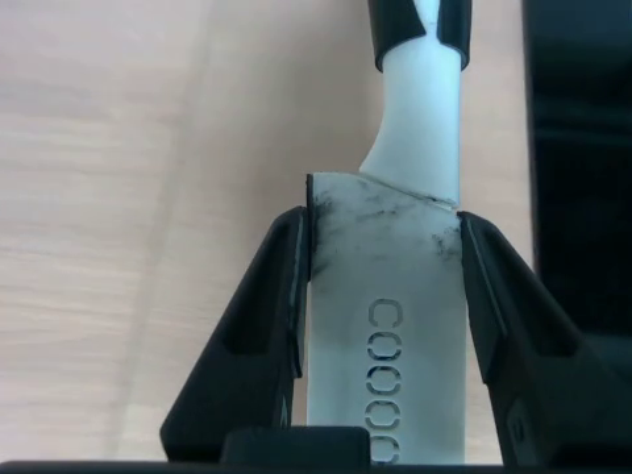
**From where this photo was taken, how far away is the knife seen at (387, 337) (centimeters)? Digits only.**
11.1

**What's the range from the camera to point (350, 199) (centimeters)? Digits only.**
11.7

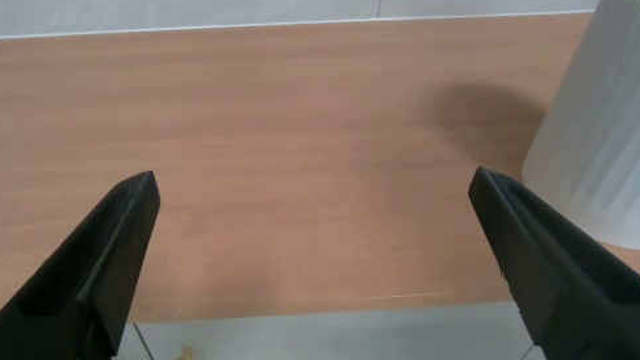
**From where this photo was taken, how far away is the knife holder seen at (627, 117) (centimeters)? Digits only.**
35.1

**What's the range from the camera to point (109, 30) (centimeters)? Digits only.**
74.3

